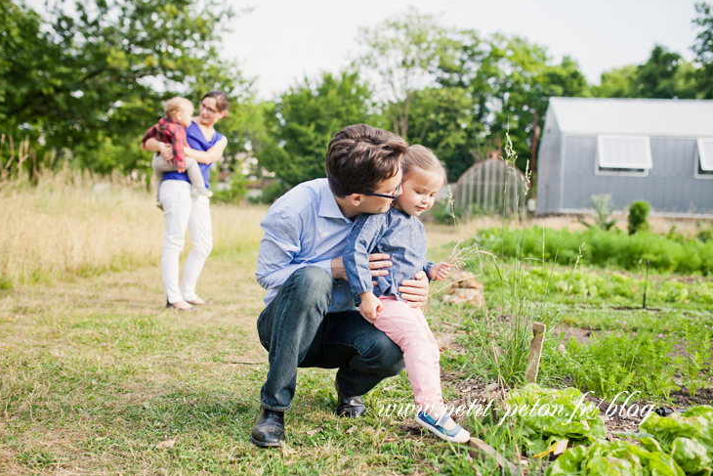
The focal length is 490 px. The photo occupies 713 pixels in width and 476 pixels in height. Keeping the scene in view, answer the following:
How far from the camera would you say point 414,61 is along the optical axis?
30.5 meters

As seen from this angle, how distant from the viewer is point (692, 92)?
29.2 meters

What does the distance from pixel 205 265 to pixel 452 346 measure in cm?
507

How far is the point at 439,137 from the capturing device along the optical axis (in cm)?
3145

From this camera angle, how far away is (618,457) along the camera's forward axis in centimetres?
135

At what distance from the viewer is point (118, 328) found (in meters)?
3.46

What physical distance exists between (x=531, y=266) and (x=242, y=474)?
17.6 ft

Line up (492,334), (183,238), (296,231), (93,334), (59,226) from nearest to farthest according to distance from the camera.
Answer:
1. (296,231)
2. (492,334)
3. (93,334)
4. (183,238)
5. (59,226)

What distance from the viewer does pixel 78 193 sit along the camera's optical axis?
24.4 ft

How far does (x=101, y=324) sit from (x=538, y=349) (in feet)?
9.95

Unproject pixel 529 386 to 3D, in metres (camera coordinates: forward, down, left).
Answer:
(1.83, 0.55, -0.64)

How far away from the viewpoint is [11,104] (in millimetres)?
10752

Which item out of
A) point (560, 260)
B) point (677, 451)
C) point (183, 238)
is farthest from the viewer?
point (560, 260)

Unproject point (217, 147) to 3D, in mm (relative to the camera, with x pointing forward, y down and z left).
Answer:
(4404, -813, 1246)

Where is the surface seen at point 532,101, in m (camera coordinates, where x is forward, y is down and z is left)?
(31.08, -8.59, -11.08)

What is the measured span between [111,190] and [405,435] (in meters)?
8.32

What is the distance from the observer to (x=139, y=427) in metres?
1.97

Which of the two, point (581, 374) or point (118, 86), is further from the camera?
point (118, 86)

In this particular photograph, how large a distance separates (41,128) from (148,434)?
42.4 feet

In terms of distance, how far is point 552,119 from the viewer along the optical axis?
64.5ft

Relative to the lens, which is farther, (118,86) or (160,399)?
(118,86)

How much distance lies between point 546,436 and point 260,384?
4.58 feet

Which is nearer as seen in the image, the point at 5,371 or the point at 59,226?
the point at 5,371
